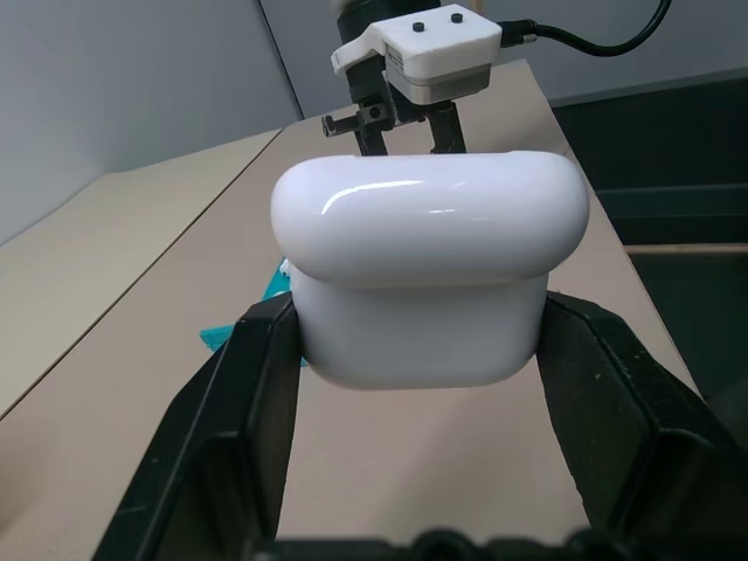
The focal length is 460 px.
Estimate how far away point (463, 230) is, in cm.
6.8
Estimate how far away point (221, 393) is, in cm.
6.5
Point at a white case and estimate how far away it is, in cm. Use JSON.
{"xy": [430, 275], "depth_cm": 7.2}
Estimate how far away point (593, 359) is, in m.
0.072
